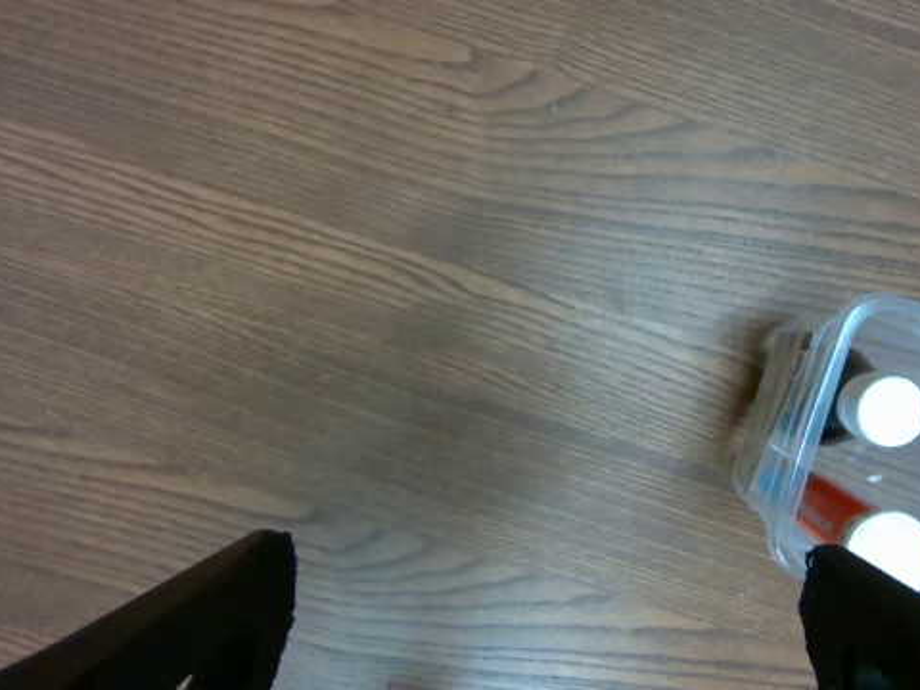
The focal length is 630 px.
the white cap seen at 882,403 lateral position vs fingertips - Right 14.0 centimetres
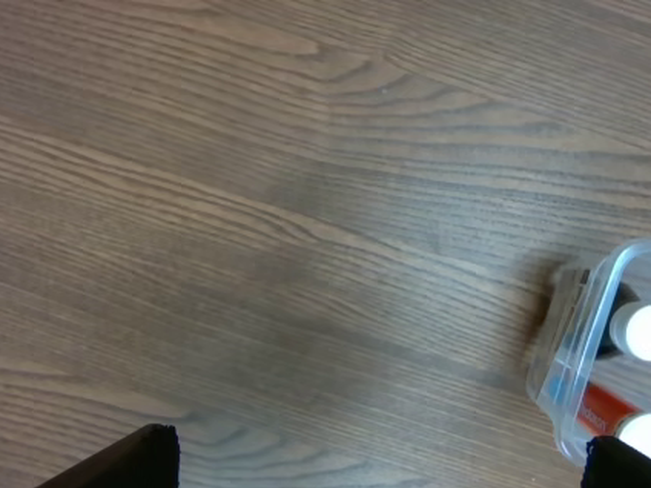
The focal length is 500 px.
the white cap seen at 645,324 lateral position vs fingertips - Right 13.8 centimetres
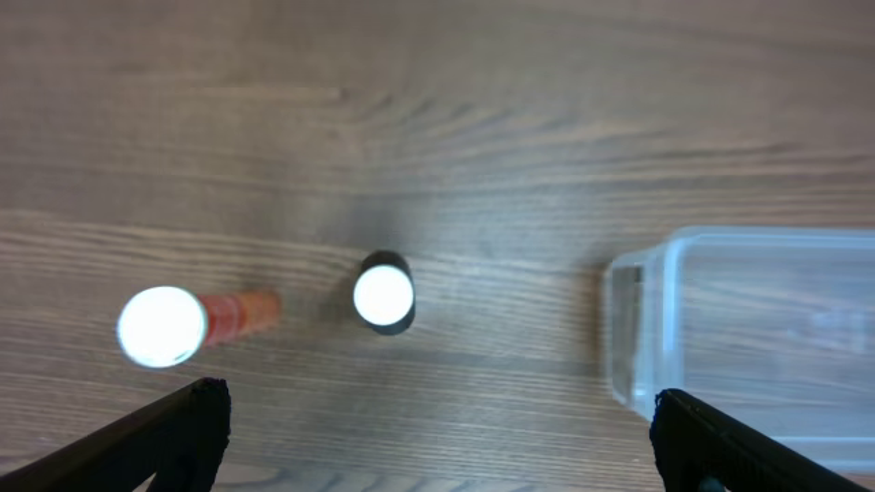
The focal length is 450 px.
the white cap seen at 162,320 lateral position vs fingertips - Left 11.8 centimetres
